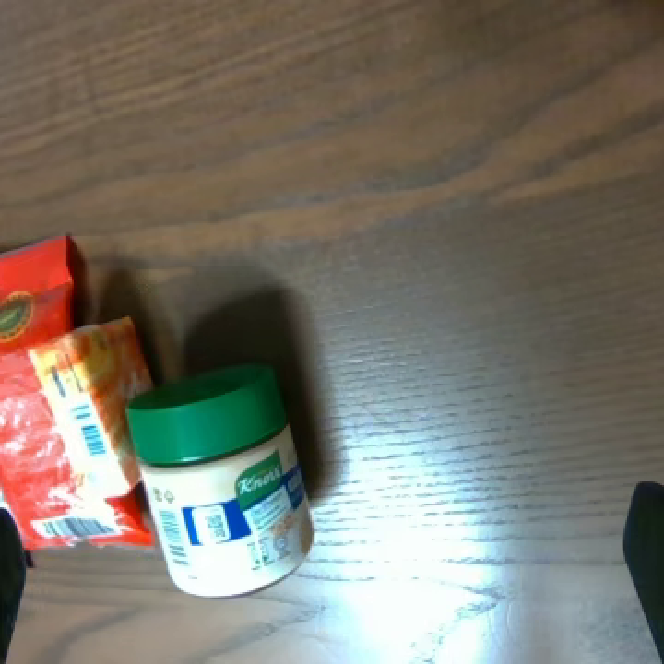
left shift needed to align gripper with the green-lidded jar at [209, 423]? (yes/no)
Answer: yes
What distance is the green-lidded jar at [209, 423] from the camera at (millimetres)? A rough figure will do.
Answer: around 232 millimetres
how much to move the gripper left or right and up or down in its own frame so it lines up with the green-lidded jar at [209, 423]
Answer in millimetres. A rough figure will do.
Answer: left by 39 millimetres and down by 58 millimetres
